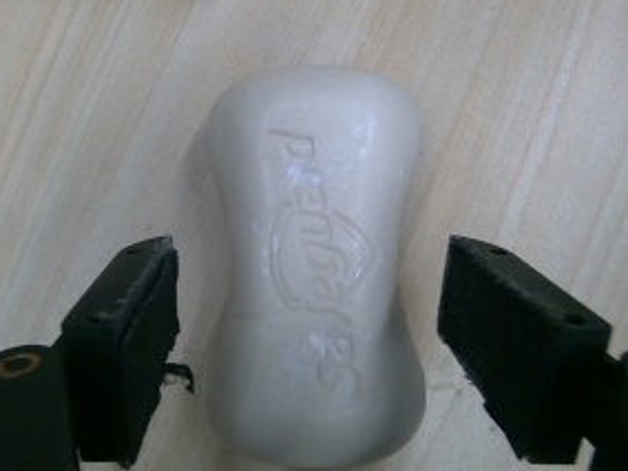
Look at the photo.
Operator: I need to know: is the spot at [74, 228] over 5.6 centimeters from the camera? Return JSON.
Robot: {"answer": true}
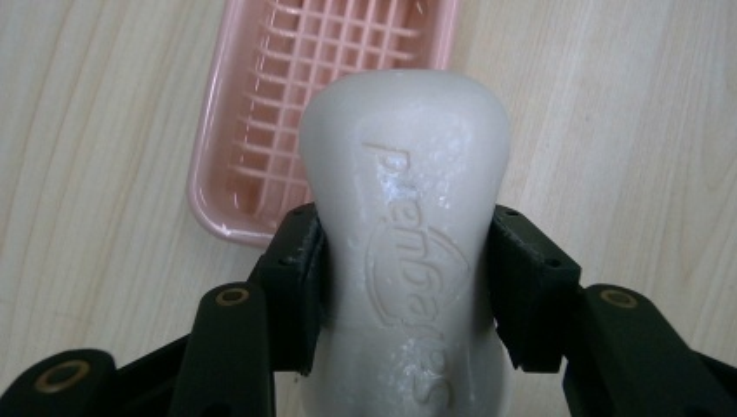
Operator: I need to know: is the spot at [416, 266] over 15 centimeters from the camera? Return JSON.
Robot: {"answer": false}
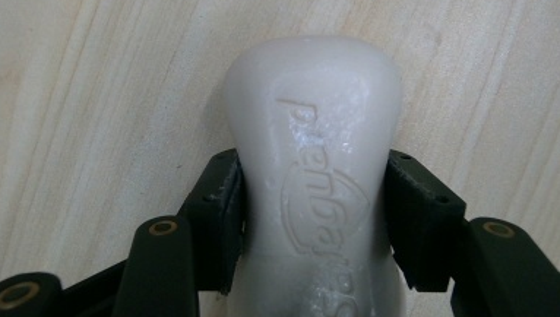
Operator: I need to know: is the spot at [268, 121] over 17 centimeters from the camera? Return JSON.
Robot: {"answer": false}
